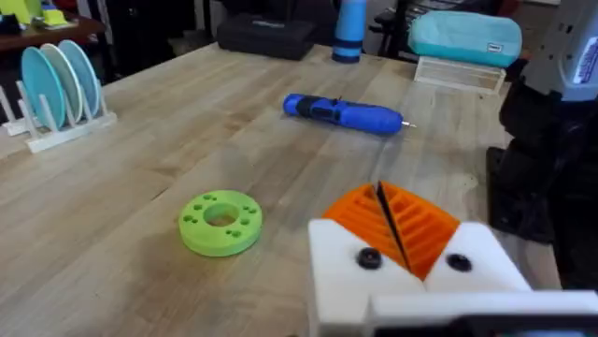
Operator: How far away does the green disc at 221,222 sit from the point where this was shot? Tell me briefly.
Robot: Estimated at 0.383 meters.
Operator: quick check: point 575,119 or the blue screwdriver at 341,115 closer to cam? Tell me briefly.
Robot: Point 575,119.
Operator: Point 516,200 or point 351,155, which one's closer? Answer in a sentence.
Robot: That's point 516,200.
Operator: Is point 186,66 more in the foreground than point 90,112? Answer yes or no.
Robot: no
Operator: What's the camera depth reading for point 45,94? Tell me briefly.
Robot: Somewhere near 0.480 meters.
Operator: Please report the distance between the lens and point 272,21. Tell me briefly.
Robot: 0.916 meters, roughly.
